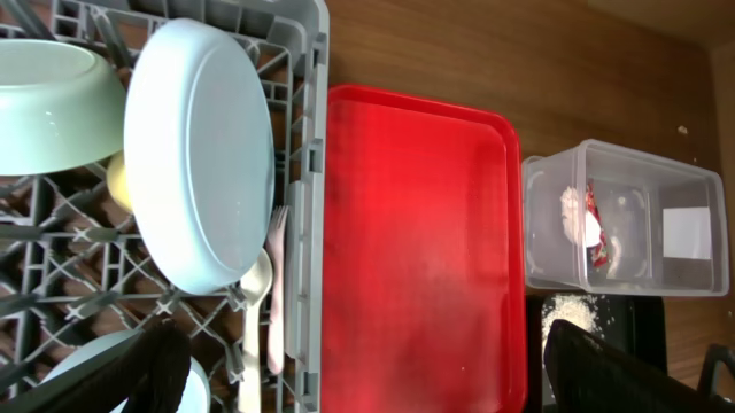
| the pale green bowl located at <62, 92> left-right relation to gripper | left |
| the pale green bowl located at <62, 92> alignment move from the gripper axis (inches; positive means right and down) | [-7.3, -1.4] |
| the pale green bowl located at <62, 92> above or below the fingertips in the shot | above |
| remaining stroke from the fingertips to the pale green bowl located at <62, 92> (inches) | 6.3 |
